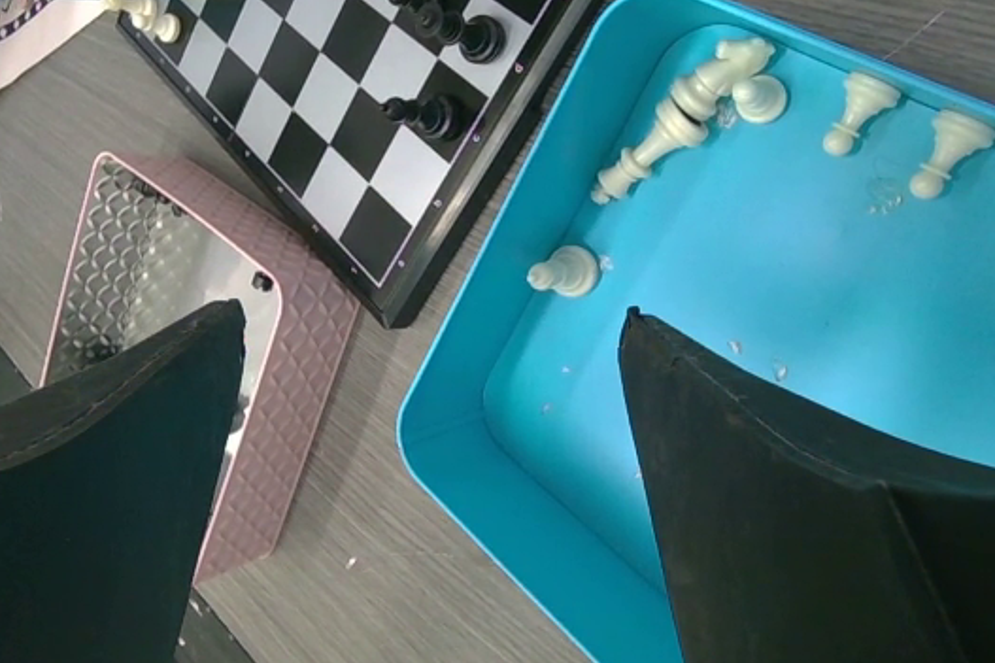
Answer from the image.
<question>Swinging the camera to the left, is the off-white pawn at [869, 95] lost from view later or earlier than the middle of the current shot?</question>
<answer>earlier</answer>
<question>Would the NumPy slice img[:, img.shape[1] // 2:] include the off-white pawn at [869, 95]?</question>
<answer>yes</answer>
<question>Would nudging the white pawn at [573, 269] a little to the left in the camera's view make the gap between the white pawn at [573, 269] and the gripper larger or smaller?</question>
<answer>smaller</answer>
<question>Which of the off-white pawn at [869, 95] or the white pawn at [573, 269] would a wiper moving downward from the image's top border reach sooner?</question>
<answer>the off-white pawn</answer>
